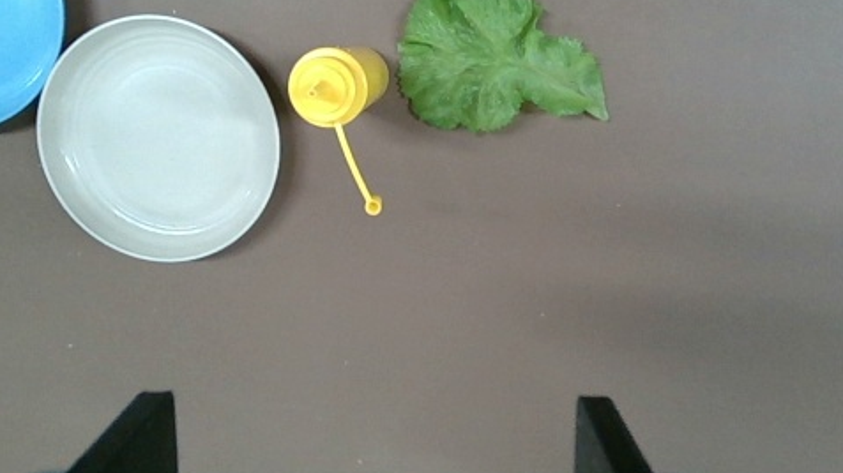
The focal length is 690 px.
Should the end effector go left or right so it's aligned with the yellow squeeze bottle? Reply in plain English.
It's left for the yellow squeeze bottle.
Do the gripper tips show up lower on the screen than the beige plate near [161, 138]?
Yes.
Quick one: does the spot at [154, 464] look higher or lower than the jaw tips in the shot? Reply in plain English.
In the shot, the spot at [154, 464] appears lower than the jaw tips.
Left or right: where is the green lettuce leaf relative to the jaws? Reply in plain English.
I'm going with right.
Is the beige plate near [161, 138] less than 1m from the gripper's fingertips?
yes
